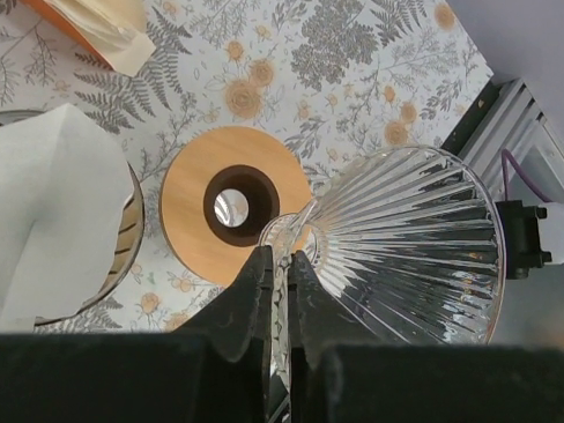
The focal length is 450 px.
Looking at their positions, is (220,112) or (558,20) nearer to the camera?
(220,112)

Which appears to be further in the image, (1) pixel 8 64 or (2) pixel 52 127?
(1) pixel 8 64

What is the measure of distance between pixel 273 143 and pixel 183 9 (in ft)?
0.749

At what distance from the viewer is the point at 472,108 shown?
0.688 metres

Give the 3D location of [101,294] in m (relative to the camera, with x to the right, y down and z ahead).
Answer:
(-0.096, 0.044, 0.239)

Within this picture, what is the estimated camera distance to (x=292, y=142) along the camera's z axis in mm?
528

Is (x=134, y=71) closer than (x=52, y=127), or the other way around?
(x=52, y=127)

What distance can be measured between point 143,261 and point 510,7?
625 millimetres

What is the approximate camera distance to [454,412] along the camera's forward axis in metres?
0.030

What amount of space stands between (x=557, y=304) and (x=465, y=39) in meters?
0.453

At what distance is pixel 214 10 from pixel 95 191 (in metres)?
0.334

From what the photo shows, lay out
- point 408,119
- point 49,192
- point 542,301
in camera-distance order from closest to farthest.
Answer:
point 49,192 → point 408,119 → point 542,301

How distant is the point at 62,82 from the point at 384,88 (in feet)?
1.277

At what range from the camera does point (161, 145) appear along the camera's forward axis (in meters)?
0.457

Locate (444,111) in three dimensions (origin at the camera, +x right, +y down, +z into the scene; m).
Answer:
(0.236, -0.145, 0.647)

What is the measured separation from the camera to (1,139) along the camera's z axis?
0.206 meters

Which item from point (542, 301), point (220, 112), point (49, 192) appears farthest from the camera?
point (542, 301)

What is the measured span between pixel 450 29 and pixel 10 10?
57.2 centimetres

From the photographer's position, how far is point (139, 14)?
15.94 inches

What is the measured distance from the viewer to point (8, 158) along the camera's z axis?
0.219m

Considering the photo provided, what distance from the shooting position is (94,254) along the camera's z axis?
0.222 metres

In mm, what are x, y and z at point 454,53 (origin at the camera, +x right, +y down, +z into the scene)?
(260, -237, 665)

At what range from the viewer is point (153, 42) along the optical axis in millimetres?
459
